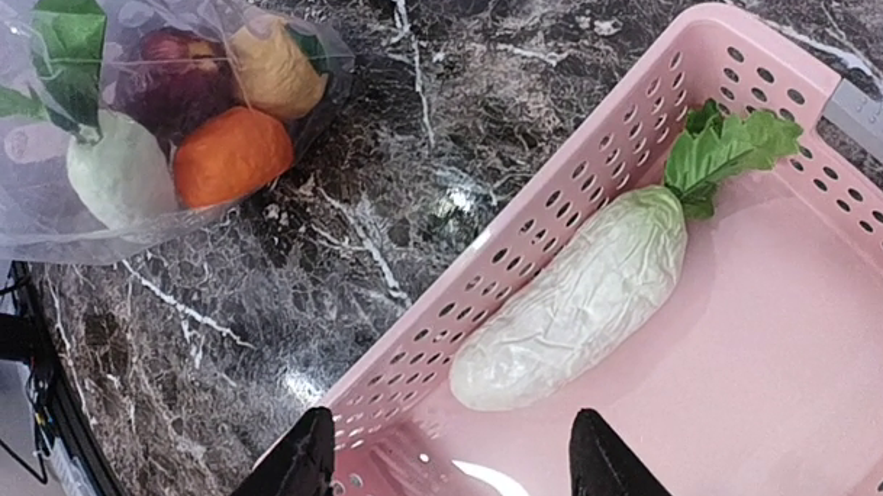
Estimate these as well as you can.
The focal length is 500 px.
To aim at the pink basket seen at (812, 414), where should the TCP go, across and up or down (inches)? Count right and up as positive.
(6.5, -3.2)

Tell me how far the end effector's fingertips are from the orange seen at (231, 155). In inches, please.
9.2

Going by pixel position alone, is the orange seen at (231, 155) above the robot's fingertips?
Yes.

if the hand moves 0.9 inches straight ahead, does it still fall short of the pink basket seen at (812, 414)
Yes.

